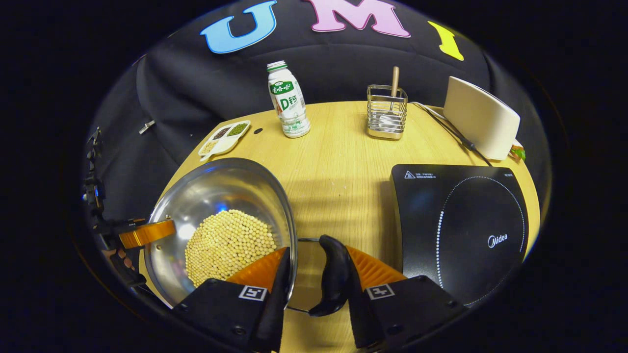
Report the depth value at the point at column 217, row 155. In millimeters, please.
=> Roughly 365 millimeters.
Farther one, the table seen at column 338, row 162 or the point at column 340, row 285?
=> The table seen at column 338, row 162.
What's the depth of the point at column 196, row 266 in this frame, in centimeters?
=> Roughly 15.6 centimeters.
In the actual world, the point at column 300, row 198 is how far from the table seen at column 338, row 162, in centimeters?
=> Roughly 10.0 centimeters.
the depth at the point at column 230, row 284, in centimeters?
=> Roughly 6.0 centimeters.
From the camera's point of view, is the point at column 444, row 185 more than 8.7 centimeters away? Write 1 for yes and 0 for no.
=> 1
